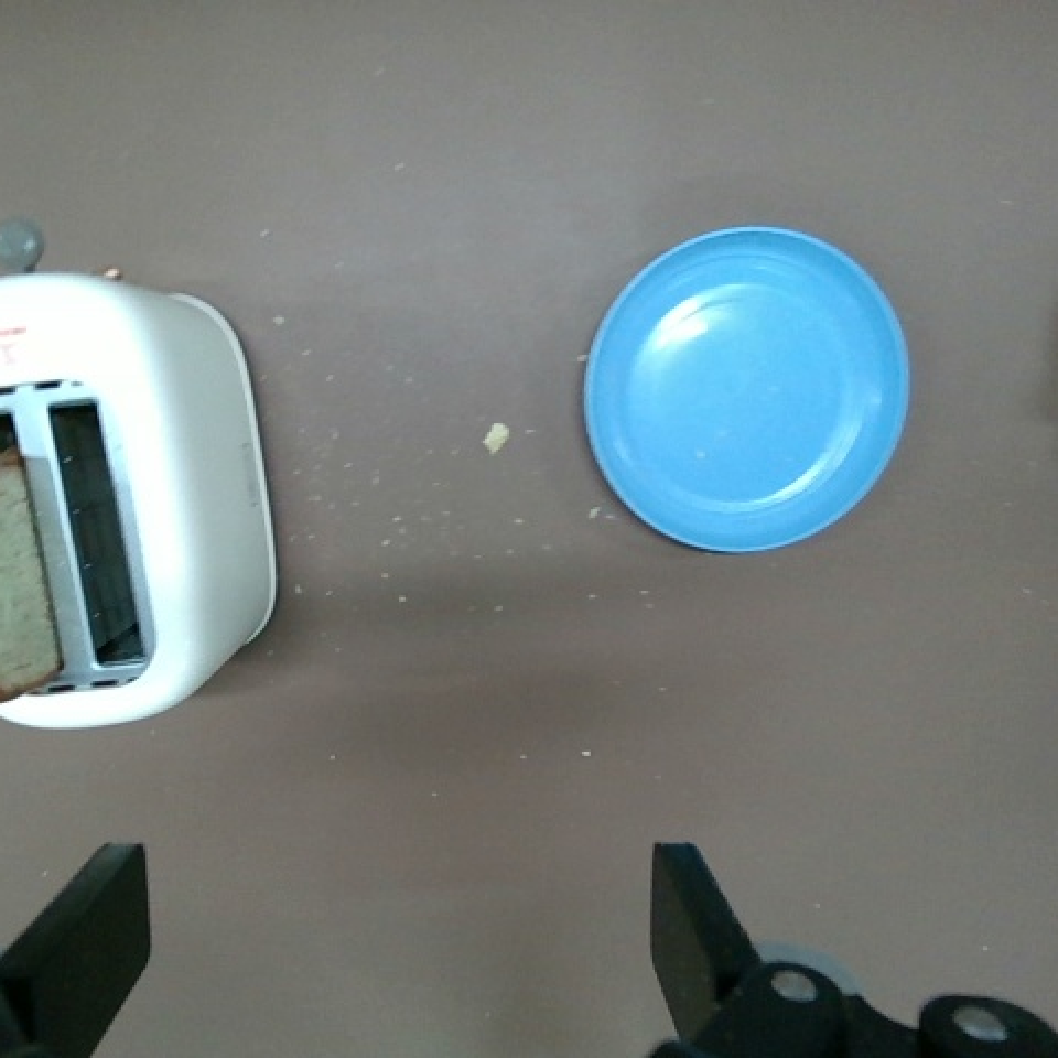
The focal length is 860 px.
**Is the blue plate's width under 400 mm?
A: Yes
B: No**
A

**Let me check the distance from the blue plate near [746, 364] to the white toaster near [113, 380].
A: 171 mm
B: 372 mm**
B

